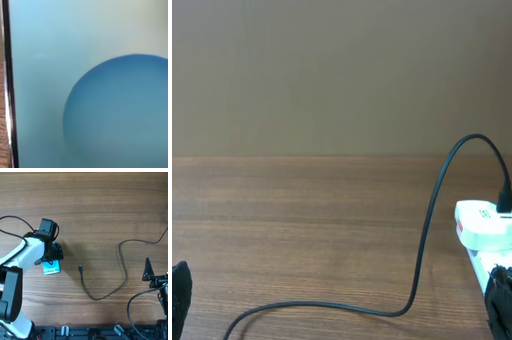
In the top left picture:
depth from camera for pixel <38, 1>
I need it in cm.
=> 7.6
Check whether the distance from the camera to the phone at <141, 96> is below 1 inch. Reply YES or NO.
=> NO.
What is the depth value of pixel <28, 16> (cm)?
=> 7.8
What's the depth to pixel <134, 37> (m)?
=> 0.075
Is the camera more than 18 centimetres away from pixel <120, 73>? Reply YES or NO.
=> NO.
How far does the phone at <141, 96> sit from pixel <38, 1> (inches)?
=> 1.3
